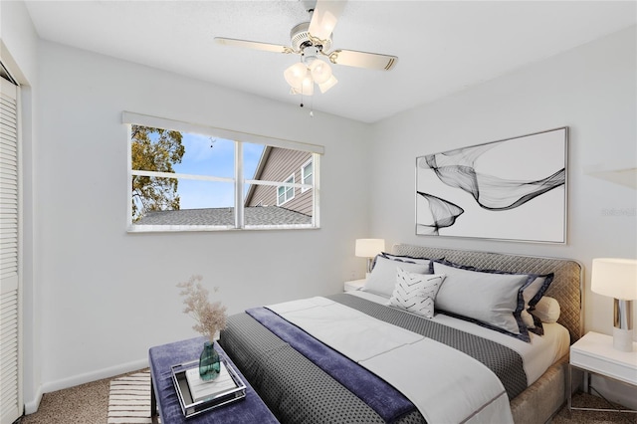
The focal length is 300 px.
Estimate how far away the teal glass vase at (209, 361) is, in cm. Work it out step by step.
Endpoints: (209, 341), (209, 381)
True span: about 20.3 cm
Span in the image = 381 - 341 = 40 px
Distance = focal length * true span / span in the image = 300 * 20.3 / 40 = 152.2 cm
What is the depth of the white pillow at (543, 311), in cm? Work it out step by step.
Endpoints: (538, 302), (558, 319)
True span: about 19.9 cm
Span in the image = sqrt((558 - 538)^2 + (319 - 302)^2) = 26 px
Distance = focal length * true span / span in the image = 300 * 19.9 / 26 = 229.6 cm
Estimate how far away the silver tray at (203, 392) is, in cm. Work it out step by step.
Endpoints: (179, 403), (245, 383)
True span: about 32.3 cm
Span in the image = sqrt((245 - 179)^2 + (403 - 383)^2) = 69 px
Distance = focal length * true span / span in the image = 300 * 32.3 / 69 = 140.4 cm
